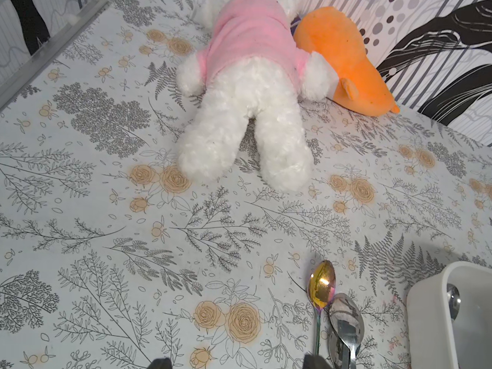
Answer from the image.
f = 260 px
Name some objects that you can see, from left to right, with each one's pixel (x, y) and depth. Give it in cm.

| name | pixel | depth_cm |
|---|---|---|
| gold spoon | [321, 288] | 29.4 |
| orange plush toy | [327, 31] | 38.1 |
| silver spoon | [453, 294] | 32.8 |

